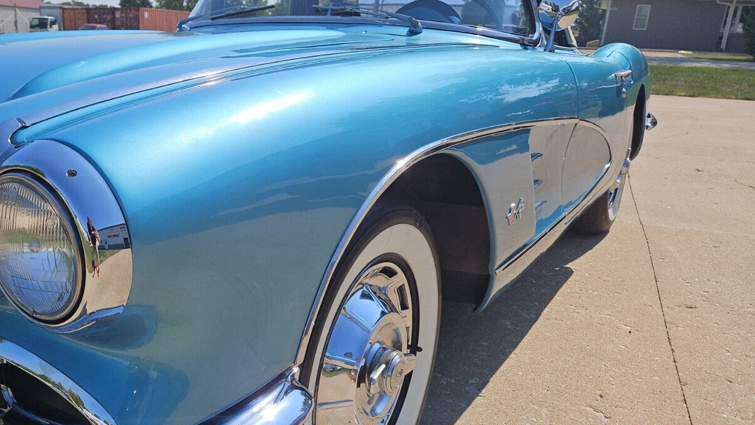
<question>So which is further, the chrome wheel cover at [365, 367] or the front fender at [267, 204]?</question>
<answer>chrome wheel cover</answer>
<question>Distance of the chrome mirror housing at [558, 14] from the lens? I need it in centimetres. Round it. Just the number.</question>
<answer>255</answer>
